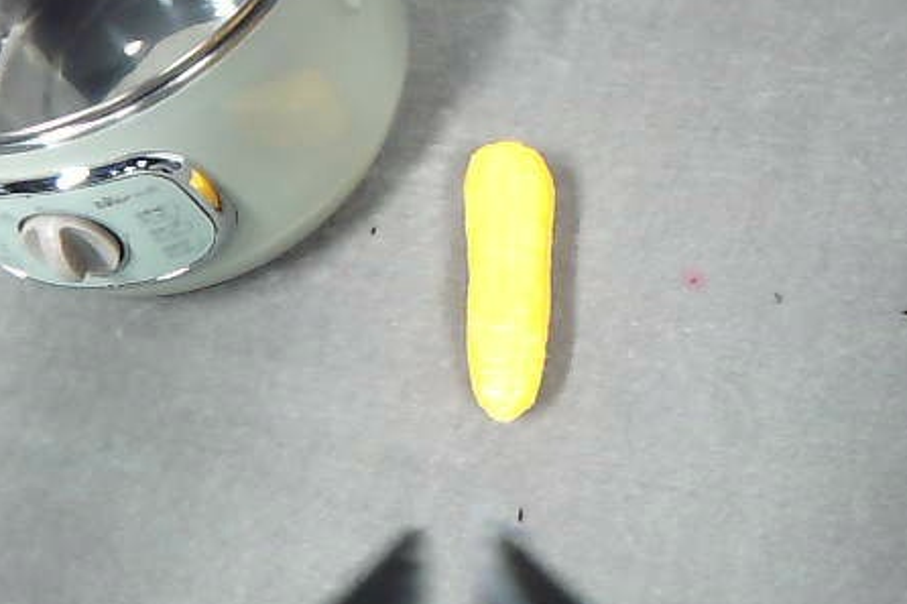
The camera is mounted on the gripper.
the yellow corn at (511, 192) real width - 1.4 in
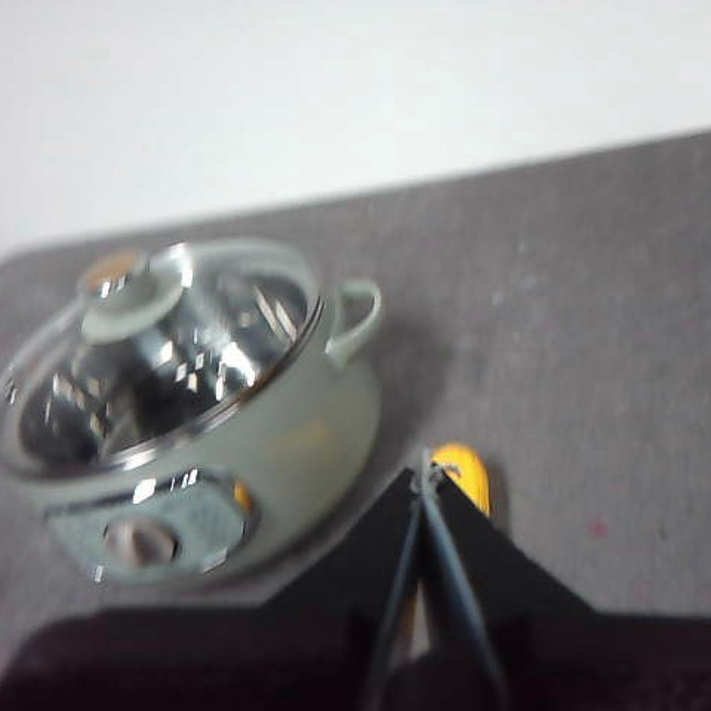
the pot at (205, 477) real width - 8.6 in
